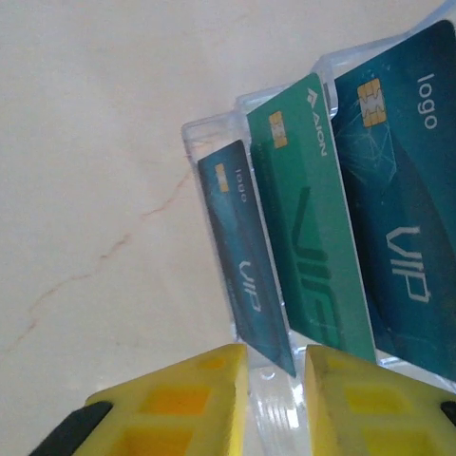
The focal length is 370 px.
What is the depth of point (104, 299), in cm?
18.1
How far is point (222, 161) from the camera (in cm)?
14.0
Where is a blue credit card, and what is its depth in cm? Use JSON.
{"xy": [401, 123], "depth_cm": 9.1}
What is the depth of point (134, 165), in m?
0.171
